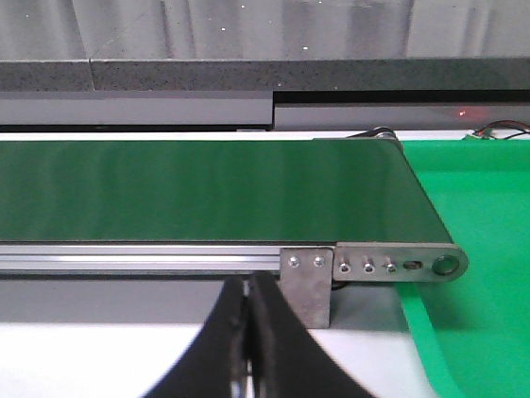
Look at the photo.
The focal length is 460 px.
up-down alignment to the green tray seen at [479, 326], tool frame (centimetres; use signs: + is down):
13.1
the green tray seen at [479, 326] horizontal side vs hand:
right
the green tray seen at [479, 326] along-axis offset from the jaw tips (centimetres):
16.6
